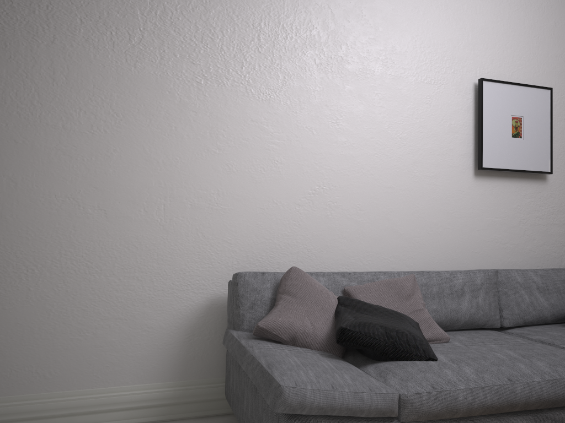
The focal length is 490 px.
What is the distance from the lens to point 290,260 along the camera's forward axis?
2.68 metres

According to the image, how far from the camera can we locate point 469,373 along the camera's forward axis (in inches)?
70.1

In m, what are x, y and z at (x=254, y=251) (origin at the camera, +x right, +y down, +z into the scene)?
(-0.26, 0.21, 2.62)

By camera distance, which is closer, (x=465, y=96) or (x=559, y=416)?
(x=559, y=416)

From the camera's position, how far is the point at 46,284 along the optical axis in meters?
2.29

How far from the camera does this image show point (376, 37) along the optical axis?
9.49 ft

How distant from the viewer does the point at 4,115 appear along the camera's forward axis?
2.25m

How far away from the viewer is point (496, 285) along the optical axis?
8.88 feet

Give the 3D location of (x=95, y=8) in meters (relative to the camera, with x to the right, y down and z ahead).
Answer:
(-1.01, -1.00, 2.39)

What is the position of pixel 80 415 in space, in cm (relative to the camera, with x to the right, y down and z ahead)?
(-104, 96, 230)

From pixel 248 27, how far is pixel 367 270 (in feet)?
4.94

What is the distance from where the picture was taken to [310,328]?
2.05 m

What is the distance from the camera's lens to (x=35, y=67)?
230 cm

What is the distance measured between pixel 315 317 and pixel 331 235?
740 mm

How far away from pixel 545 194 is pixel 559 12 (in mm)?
1261

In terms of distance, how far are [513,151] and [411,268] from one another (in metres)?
1.02

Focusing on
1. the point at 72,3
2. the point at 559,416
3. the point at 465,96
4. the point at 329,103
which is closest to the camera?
the point at 559,416

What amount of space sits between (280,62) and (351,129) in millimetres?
548

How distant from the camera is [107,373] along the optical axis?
2366 mm

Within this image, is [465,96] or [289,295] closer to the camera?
[289,295]

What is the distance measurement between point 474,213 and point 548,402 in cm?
150

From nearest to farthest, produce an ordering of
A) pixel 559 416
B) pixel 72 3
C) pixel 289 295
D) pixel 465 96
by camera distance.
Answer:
pixel 559 416 → pixel 289 295 → pixel 72 3 → pixel 465 96

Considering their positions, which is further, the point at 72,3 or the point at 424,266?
the point at 424,266
